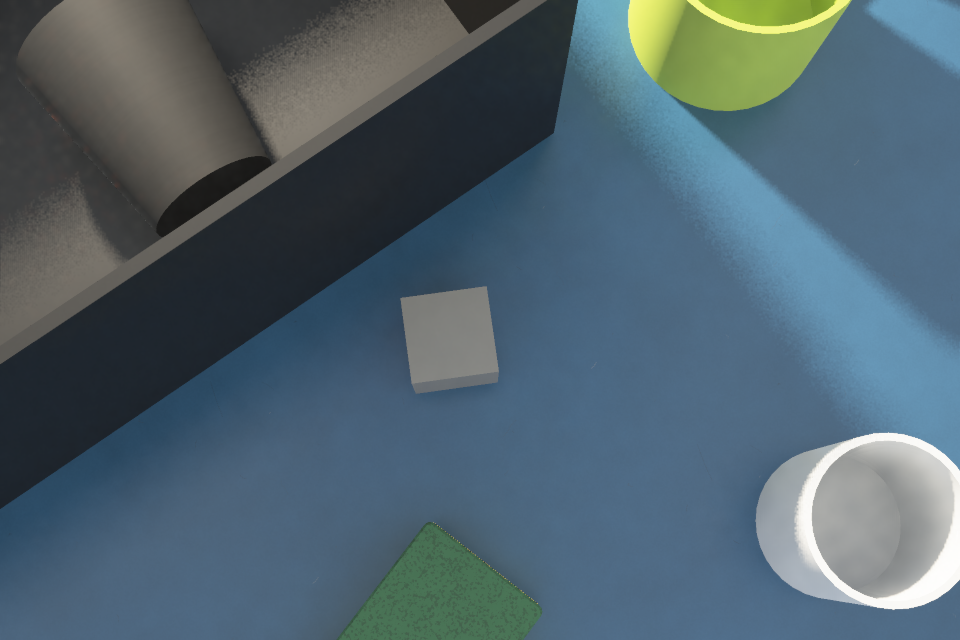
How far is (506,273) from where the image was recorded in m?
0.593

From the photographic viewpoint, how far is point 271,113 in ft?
1.979

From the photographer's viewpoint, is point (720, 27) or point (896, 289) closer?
point (720, 27)

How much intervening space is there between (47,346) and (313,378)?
0.173m

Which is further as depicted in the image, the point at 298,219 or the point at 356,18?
the point at 356,18

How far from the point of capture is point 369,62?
608 mm

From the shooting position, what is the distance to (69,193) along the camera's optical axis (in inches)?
23.48

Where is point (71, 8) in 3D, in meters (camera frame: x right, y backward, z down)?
(-0.169, -0.525, -0.129)

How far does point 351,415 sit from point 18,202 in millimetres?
186

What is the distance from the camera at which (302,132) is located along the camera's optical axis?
1.974 feet

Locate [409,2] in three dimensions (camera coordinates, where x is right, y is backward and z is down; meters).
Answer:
(-0.034, -0.613, -0.153)

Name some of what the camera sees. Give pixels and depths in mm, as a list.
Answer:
- cube (450,340): 549 mm

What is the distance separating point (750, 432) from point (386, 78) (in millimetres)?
238

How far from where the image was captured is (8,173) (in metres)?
0.598

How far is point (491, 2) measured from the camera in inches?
21.26

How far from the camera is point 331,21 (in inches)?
24.06

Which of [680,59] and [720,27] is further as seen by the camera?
[680,59]

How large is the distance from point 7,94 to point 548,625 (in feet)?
1.162
